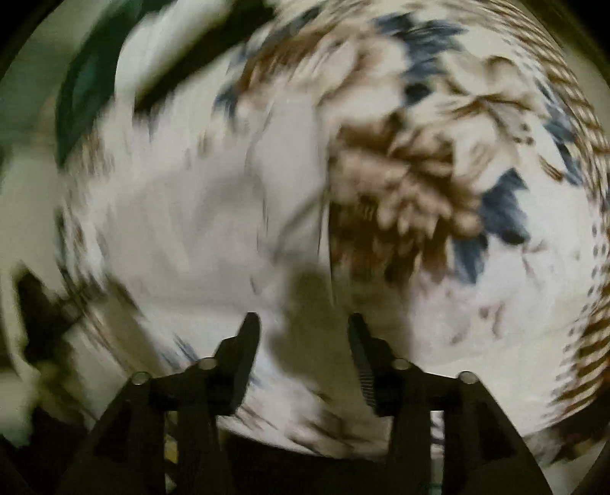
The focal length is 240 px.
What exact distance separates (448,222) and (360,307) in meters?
0.09

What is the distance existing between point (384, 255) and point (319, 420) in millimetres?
169

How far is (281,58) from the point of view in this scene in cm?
16.0

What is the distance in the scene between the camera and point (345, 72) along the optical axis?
0.463ft

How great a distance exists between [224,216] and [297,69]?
148 millimetres

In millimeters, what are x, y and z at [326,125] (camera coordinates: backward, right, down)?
(-150, 15, -95)

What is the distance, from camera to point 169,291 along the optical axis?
0.24 meters

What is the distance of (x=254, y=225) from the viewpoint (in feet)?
0.60

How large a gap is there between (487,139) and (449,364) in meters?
0.16

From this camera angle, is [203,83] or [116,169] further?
[116,169]

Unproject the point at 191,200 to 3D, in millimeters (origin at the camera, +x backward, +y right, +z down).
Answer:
(-207, -113, -55)

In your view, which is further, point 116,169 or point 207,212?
point 116,169

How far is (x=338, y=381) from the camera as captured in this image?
17.4 centimetres

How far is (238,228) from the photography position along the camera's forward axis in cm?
19.0

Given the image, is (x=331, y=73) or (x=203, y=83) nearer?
(x=331, y=73)

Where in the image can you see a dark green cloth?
[87, 83]

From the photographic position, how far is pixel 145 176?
240 mm

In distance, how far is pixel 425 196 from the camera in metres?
0.13
